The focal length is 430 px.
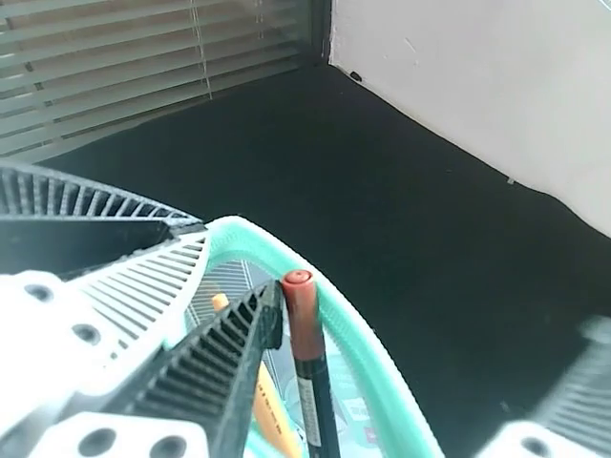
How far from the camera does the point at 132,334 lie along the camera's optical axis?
0.317ft

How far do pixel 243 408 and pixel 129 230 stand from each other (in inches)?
2.87

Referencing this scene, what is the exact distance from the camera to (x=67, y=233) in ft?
0.404

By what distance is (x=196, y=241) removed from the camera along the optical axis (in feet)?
0.471

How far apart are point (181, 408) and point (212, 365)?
0.014m

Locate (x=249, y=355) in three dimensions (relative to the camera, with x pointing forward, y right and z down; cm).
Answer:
(10.2, -1.6, 3.0)

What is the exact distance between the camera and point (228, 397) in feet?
0.282

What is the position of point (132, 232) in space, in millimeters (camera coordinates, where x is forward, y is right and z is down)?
(136, -58, 1)

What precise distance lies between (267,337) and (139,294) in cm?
3.6

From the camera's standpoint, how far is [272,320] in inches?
4.89

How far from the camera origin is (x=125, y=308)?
10.4 centimetres

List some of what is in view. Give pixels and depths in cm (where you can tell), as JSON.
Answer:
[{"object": "orange pencil", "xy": [263, 402]}, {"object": "red-capped pen", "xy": [305, 354], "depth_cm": 14.4}]

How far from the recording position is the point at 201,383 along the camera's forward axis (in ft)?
0.284

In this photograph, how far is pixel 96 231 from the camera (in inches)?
5.06
